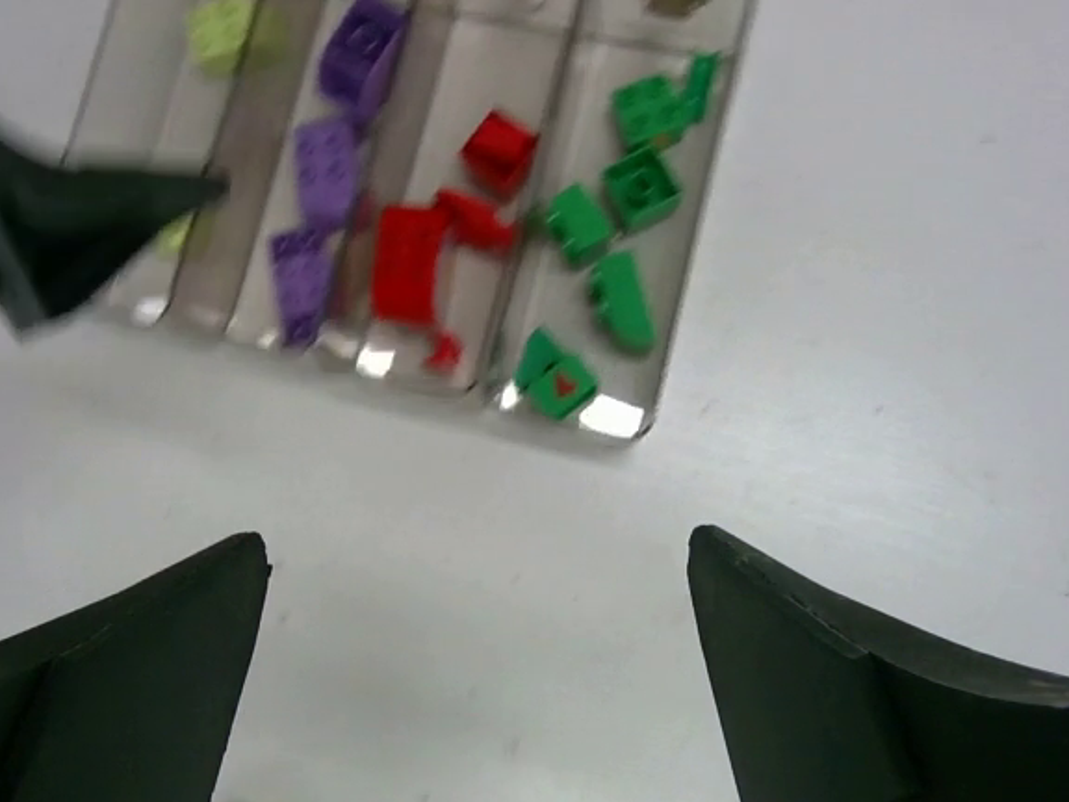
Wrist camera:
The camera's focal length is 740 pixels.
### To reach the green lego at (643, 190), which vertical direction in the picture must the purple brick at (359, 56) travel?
Down

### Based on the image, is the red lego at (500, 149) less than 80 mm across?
Yes

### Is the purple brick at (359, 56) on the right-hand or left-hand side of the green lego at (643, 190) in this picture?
Left

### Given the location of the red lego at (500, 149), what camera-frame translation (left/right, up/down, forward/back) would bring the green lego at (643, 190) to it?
Left 74 mm, then up 18 mm, then back 7 mm

